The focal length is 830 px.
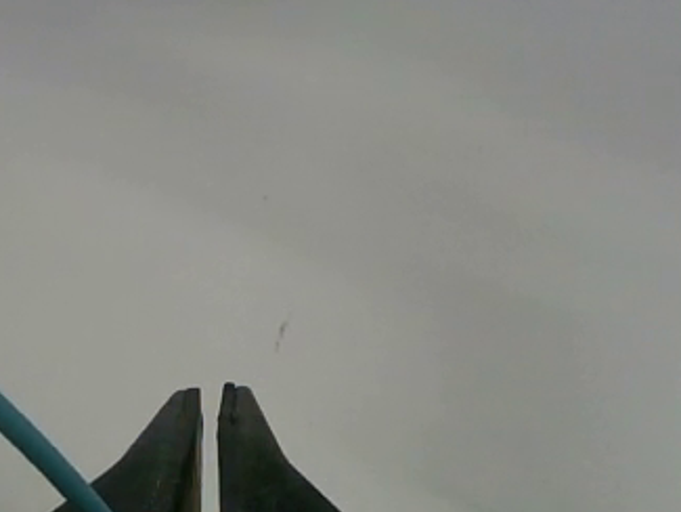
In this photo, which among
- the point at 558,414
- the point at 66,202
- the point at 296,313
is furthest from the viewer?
the point at 66,202

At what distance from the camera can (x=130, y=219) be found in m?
0.41

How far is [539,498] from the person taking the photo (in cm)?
28.8

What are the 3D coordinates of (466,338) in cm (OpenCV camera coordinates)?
(4.7, 3.2, 32.1)

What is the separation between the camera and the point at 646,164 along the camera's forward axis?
1.067ft

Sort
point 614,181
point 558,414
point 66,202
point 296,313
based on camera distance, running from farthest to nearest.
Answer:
point 66,202
point 296,313
point 614,181
point 558,414

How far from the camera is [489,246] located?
0.33m

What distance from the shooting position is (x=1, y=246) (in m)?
0.43

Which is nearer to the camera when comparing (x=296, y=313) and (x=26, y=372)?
(x=296, y=313)

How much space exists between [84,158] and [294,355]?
6.94 inches

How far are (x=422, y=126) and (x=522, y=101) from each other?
42 millimetres

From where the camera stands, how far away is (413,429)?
314 mm

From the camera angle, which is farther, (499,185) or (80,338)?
(80,338)

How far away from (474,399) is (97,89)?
0.28 metres

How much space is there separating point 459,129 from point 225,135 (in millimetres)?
116

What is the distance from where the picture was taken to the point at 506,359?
1.026ft

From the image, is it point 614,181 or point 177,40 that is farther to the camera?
point 177,40

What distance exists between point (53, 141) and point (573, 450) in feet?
1.04

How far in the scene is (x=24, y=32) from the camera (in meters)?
0.50

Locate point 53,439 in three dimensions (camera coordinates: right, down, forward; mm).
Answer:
(-134, 85, 370)

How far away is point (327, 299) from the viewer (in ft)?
1.15

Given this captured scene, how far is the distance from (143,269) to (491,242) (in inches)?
6.45

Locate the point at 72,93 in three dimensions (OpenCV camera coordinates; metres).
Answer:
(-0.152, -0.092, 0.462)
